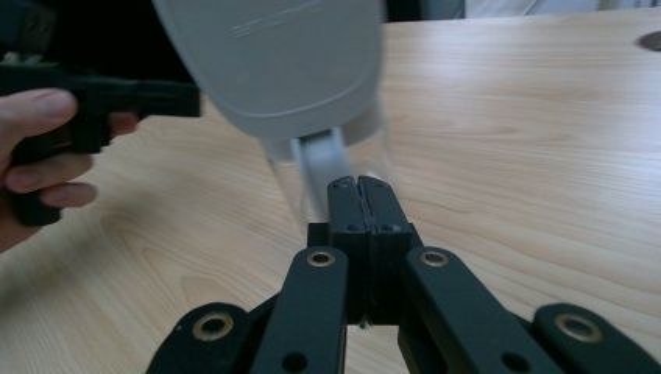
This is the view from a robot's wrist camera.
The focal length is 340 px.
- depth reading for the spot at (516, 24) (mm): 406
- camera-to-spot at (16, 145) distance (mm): 217
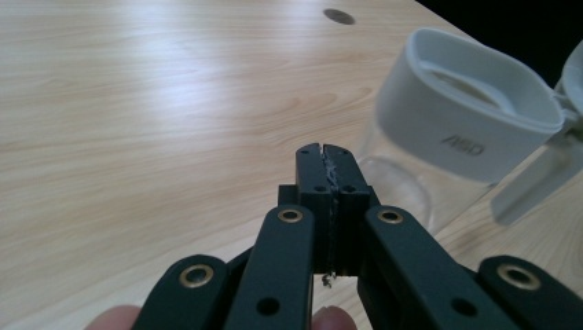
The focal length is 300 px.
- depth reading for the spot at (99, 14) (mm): 285
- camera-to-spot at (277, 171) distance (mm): 210
